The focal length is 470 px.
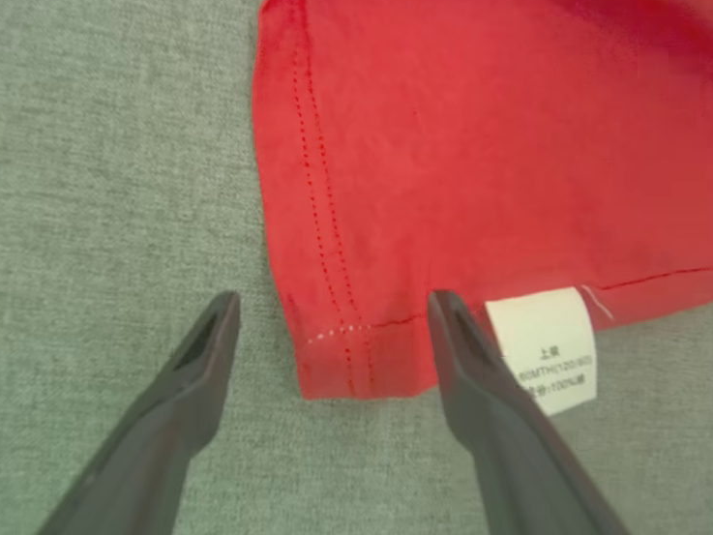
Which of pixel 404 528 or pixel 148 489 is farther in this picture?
pixel 404 528

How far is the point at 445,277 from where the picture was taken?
132mm

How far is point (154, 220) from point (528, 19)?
0.424ft

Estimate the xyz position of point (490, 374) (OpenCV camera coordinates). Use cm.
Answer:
(2.4, 1.9, 8.3)

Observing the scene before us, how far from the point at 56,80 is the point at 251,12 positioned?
5.4 centimetres

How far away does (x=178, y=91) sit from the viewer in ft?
0.39

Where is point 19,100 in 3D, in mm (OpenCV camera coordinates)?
(-79, -40, 105)

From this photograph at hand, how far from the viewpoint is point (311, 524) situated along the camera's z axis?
0.12m

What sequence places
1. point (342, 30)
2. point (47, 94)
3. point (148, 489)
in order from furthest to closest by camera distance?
1. point (342, 30)
2. point (47, 94)
3. point (148, 489)

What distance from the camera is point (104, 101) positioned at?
0.11 metres

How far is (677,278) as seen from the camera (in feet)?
0.52

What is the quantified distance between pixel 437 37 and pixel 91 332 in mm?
127

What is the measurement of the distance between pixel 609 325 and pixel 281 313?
107 millimetres

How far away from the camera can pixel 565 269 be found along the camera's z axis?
147 mm

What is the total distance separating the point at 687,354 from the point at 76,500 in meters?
0.19

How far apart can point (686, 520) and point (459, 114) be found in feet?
0.51

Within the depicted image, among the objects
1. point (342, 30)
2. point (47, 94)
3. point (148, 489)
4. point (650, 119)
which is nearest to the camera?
point (148, 489)

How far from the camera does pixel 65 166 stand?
0.350 feet

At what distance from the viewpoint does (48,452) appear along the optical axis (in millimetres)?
99

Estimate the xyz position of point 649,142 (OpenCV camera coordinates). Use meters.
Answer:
(0.099, -0.042, 0.163)

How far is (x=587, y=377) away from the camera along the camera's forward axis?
4.89 inches

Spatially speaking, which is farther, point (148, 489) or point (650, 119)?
point (650, 119)

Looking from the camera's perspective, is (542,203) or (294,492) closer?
(294,492)
